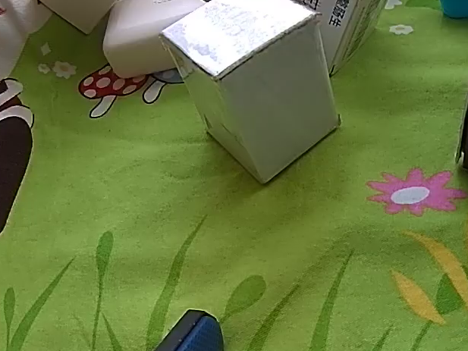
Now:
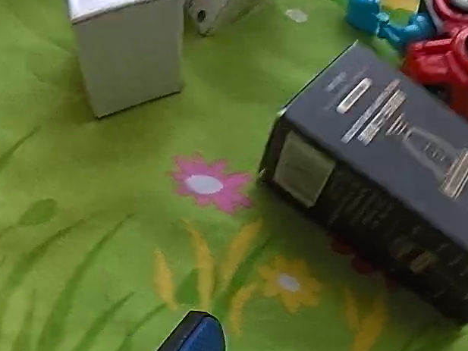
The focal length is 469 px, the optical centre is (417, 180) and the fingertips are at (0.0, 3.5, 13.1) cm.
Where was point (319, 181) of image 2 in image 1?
out of view
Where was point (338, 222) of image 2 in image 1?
out of view
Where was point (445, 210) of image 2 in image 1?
out of view
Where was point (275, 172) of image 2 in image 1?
out of view
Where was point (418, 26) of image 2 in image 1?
out of view
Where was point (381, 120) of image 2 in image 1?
out of view
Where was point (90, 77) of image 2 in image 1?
[248, 139]
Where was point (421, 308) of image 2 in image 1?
out of view
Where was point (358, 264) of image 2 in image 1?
out of view
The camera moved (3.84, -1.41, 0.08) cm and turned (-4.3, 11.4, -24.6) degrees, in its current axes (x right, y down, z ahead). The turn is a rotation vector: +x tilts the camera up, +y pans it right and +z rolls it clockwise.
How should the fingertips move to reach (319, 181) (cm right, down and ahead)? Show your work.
In image 1: out of view, so can't triangulate
Estimated depth ~ 12.7 cm
Right of the camera = (x - centre x) * depth / focal length = (319 - 417) * 12.7 / 469 = -2.7 cm
Down from the camera = (y - centre y) * depth / focal length = (181 - 180) * 12.7 / 469 = 0.0 cm
Offset = (right, down, depth) - fingertips = (-2.7, 0.0, 12.7) - (0.0, 3.5, 13.1) = (-2.7, -3.5, -0.4) cm
Is that point where the fingertips would close? no
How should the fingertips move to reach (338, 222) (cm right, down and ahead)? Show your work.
In image 1: out of view, so can't triangulate
Estimated depth ~ 13.9 cm
Right of the camera = (x - centre x) * depth / focal length = (338 - 417) * 13.9 / 469 = -2.3 cm
Down from the camera = (y - centre y) * depth / focal length = (222 - 180) * 13.9 / 469 = 1.2 cm
Offset = (right, down, depth) - fingertips = (-2.3, 1.2, 13.9) - (0.0, 3.5, 13.1) = (-2.3, -2.3, 0.8) cm
Is that point where the fingertips would close? no
